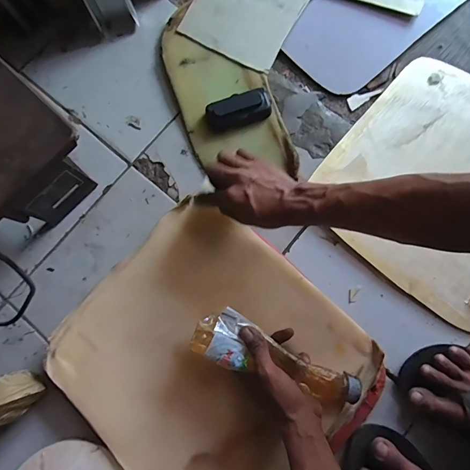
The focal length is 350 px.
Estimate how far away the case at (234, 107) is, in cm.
58.3
